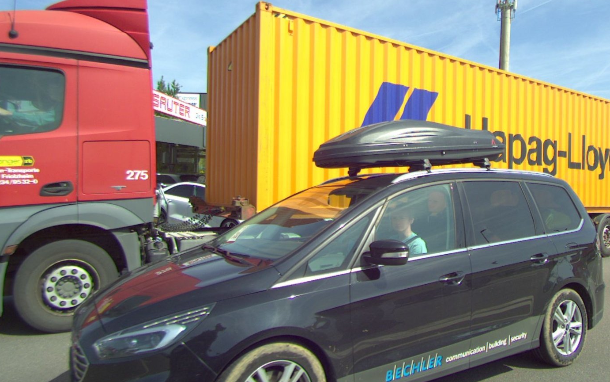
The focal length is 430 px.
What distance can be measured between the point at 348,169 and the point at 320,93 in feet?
3.95

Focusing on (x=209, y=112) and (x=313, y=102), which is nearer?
(x=209, y=112)

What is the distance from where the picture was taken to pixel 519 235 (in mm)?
3994

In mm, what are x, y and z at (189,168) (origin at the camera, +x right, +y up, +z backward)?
(-1446, 274, -5694)

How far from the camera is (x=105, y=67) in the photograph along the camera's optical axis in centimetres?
527

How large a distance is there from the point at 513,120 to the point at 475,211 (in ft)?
15.6

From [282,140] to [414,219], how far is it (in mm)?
3941

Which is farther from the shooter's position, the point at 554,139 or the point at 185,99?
the point at 554,139

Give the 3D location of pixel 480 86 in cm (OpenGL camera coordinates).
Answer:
(347, 198, -829)

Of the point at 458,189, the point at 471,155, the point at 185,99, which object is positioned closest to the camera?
the point at 458,189

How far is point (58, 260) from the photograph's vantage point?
5.08 m

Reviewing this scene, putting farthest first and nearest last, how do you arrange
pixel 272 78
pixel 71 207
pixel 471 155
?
pixel 272 78
pixel 71 207
pixel 471 155

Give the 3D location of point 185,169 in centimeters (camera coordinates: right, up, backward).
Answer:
(-149, 26, -566)

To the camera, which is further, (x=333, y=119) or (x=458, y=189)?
(x=333, y=119)

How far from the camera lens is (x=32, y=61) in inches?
201

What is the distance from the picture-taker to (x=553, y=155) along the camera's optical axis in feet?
31.1

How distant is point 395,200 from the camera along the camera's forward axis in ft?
15.2

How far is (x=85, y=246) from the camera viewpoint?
5.10 metres

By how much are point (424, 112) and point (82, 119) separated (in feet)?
17.1

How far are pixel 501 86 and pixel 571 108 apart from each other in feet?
9.17

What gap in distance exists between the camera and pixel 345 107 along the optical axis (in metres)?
6.76

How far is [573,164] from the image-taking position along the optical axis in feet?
32.9

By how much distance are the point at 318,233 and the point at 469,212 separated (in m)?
1.90
